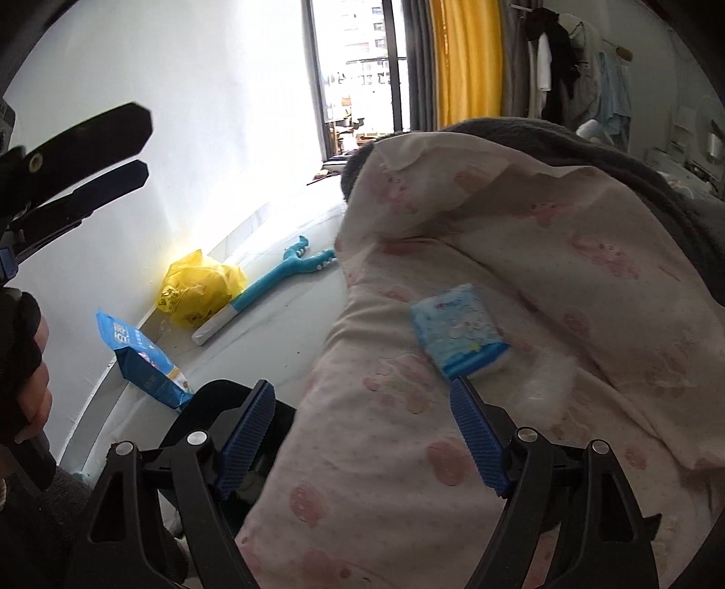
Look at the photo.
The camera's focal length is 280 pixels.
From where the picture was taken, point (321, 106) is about 70.6in away.
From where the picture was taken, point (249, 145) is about 48.1in away.
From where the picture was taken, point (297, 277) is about 41.5in away.
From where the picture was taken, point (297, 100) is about 60.3in away.
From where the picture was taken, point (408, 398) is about 6.9in away.
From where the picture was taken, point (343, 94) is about 81.6in away.
